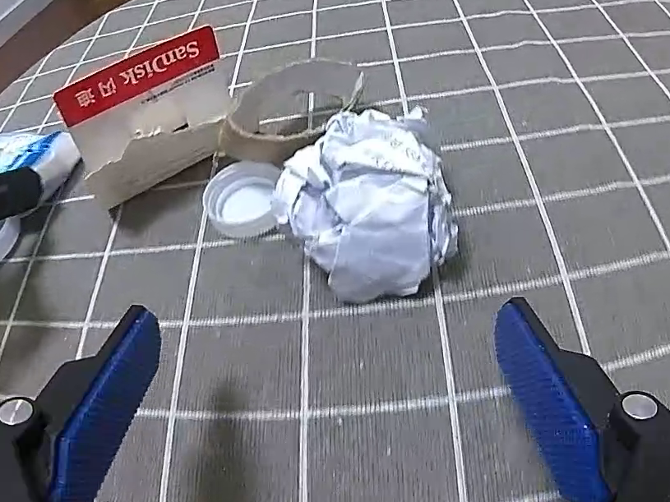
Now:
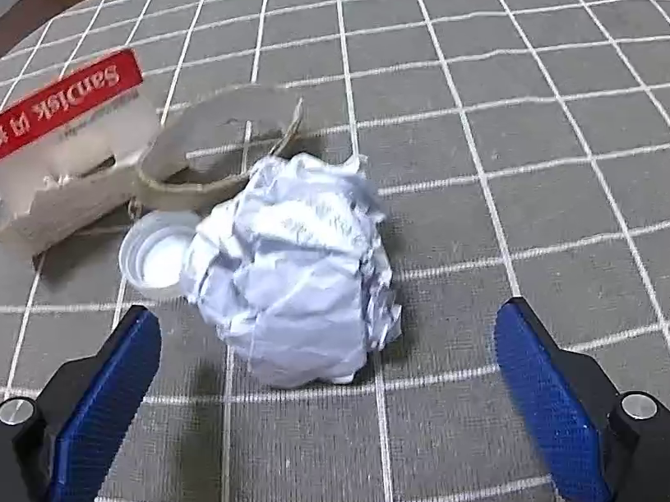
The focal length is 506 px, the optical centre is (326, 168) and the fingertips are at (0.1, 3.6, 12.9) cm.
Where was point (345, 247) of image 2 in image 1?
[416, 170]
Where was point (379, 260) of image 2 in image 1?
[441, 186]
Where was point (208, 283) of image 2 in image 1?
[300, 203]
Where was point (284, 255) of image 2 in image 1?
[365, 178]
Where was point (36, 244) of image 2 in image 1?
[117, 195]
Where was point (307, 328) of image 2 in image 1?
[384, 237]
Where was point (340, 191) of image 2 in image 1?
[408, 130]
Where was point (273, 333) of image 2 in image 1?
[356, 242]
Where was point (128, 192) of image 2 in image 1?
[212, 146]
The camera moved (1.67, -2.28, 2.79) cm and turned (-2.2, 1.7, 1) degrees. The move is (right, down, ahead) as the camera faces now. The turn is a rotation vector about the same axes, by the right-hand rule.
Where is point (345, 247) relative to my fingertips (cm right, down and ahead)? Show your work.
Match in image 1: (416, 170)
Lens distortion: small
With the camera's turn undone = (416, 170) rotated by (2.2, -1.7, -1) degrees = (400, 149)
Parallax in y = 149 − 247 = -98 px
Pixels from centre = 149 − 168 = -19 px
Depth = (focal length × move down − pixels from centre × move ahead) ÷ parallax = (506 × (-2.28) − (-19) × 2.79) ÷ (-98) = (-1153.68 − (-53.01)) ÷ (-98) = -1100.67 ÷ (-98) = 11.2 cm
Right of the camera = (x − centre x) × depth ÷ focal length = (345 − 326) × 11.2 ÷ 506 = 0.4 cm
Down from the camera = (y − centre y) × depth ÷ focal length = (247 − 168) × 11.2 ÷ 506 = 1.7 cm
From the fingertips = (right, down, depth) − fingertips = (0.4, 1.7, 11.2) − (0.1, 3.6, 12.9) = (0.3, -1.9, -1.7) cm
Is that point where the fingertips would close? no
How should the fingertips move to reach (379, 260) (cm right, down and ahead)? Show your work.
Match in image 1: (441, 186)
Lens distortion: small
With the camera's turn undone = (441, 186) rotated by (2.2, -1.7, -1) degrees = (425, 165)
Parallax in y = 165 − 260 = -95 px
Pixels from centre = 165 − 168 = -3 px
Depth = (focal length × move down − pixels from centre × move ahead) ÷ parallax = (506 × (-2.28) − (-3) × 2.79) ÷ (-95) = (-1153.68 − (-8.37)) ÷ (-95) = -1145.31 ÷ (-95) = 12.1 cm
Right of the camera = (x − centre x) × depth ÷ focal length = (379 − 326) × 12.1 ÷ 506 = 1.3 cm
Down from the camera = (y − centre y) × depth ÷ focal length = (260 − 168) × 12.1 ÷ 506 = 2.2 cm
From the fingertips = (right, down, depth) − fingertips = (1.3, 2.2, 12.1) − (0.1, 3.6, 12.9) = (1.2, -1.4, -0.8) cm
Is that point where the fingertips would close? maybe
